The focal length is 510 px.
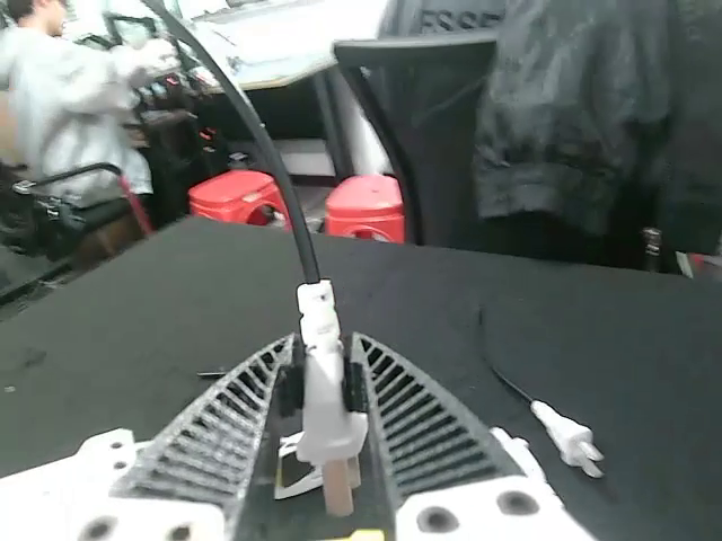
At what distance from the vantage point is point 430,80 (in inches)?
21.70

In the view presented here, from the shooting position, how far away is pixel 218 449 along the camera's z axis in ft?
0.295

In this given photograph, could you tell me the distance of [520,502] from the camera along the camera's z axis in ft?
0.256

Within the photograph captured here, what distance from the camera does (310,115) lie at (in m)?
2.035

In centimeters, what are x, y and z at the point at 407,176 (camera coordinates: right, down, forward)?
(6.9, -11.3, 66.8)

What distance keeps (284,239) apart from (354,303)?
0.168 metres

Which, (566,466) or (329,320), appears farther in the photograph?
(566,466)

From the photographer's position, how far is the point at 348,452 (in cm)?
12.7

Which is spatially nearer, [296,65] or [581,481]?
[581,481]

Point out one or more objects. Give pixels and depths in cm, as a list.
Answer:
- white plug (323, 396): 12.4 cm

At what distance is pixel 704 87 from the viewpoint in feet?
1.282

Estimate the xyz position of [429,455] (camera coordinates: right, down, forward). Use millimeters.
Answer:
(13, 33, 89)

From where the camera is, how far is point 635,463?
272mm

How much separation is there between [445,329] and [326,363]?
0.918ft

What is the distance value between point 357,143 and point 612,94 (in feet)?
5.273

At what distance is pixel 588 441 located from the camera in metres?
0.285

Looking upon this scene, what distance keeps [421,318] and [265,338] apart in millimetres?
130

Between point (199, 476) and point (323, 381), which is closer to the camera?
point (199, 476)
